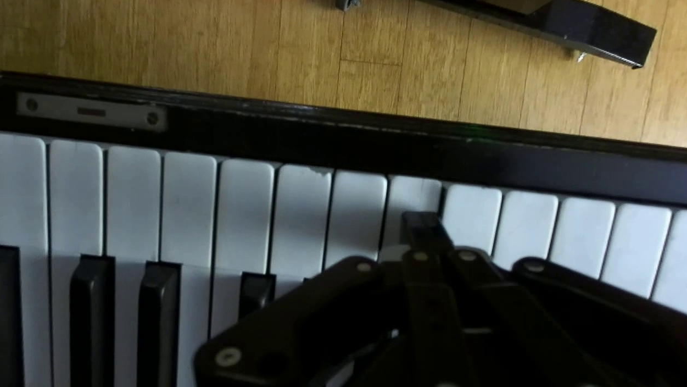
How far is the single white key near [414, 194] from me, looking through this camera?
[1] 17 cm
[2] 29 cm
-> [1]
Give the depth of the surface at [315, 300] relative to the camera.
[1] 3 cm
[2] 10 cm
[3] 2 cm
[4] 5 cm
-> [2]
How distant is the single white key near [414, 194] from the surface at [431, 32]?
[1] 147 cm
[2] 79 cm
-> [2]
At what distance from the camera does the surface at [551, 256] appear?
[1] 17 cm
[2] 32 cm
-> [1]
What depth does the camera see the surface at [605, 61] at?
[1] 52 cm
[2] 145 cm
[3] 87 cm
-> [3]
